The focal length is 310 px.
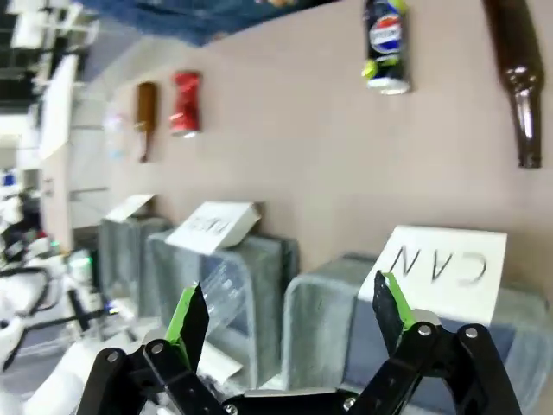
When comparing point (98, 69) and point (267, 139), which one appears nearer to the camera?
point (267, 139)

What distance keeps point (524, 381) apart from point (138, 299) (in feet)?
2.240

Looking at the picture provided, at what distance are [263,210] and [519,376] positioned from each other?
16.76 inches

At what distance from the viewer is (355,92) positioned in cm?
37.2

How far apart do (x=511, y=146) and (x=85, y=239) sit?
2.199 meters

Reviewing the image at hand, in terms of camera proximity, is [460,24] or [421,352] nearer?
[421,352]

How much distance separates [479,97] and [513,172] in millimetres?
88

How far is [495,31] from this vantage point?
222mm

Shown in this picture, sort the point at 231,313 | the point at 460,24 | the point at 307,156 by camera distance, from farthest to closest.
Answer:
1. the point at 231,313
2. the point at 307,156
3. the point at 460,24

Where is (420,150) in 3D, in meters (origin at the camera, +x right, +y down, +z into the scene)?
(0.163, -0.071, 0.327)

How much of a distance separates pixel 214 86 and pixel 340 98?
27.2 cm

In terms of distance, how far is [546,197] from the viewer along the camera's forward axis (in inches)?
9.27

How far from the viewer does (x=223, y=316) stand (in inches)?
22.25

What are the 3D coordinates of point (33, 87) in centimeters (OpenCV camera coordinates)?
(-390.3, -200.6, 365.8)

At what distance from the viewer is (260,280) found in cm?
39.8

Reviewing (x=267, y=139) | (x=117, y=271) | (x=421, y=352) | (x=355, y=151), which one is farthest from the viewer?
(x=117, y=271)

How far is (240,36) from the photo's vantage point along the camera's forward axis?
496mm

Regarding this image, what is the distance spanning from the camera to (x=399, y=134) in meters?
0.342

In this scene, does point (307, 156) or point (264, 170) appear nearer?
point (307, 156)

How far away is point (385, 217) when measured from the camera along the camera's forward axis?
36.5cm

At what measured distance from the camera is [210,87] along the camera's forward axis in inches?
22.03

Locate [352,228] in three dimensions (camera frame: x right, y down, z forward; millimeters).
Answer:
(98, 20, 395)

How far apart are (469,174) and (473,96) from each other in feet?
0.282
